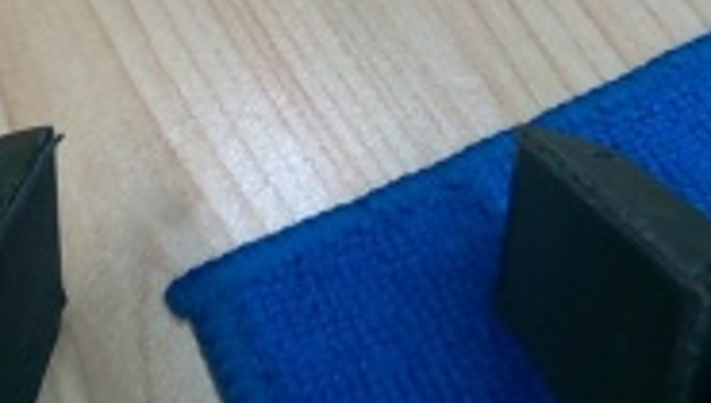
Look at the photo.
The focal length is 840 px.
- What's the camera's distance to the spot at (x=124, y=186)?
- 11.6 centimeters.
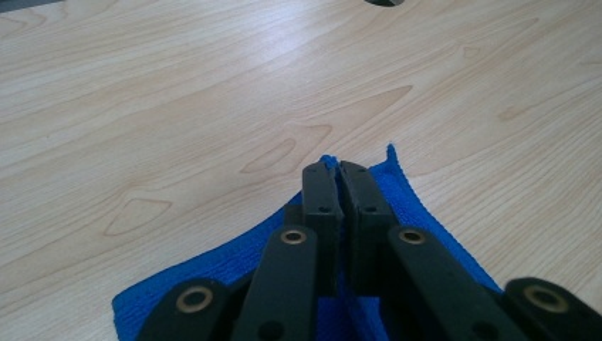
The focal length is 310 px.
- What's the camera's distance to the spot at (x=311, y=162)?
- 17.2 centimeters.
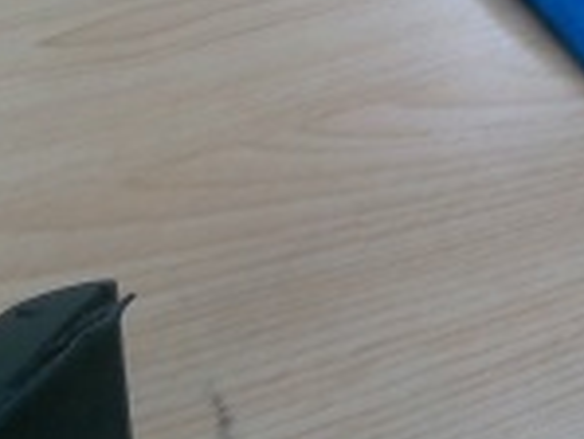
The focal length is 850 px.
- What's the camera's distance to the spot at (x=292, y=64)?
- 21.3 centimeters.
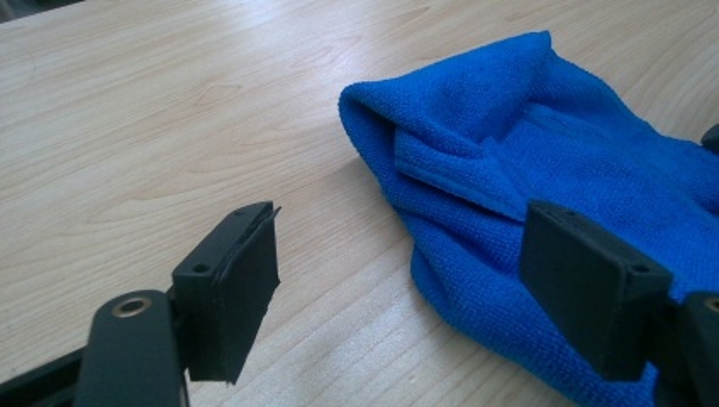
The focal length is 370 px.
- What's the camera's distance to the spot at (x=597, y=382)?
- 9.8 centimeters.
